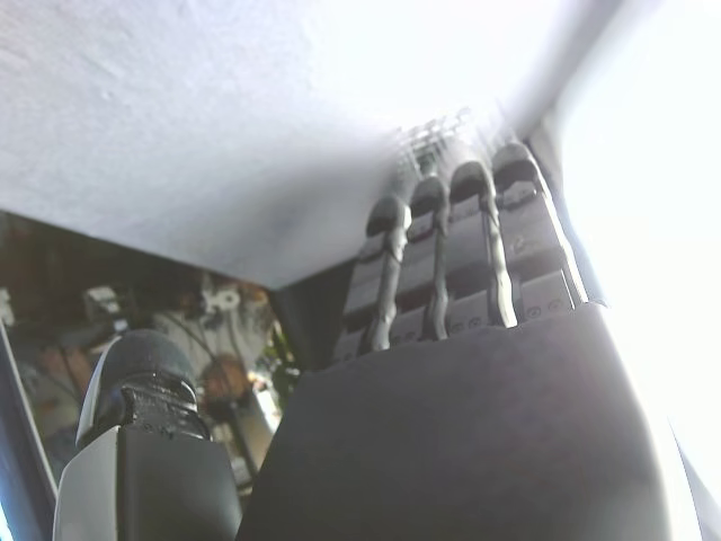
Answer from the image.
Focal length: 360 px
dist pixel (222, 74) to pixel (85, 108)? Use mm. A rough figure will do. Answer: 95
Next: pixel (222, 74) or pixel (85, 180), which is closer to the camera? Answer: pixel (222, 74)
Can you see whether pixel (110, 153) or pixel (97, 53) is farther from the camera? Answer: pixel (110, 153)
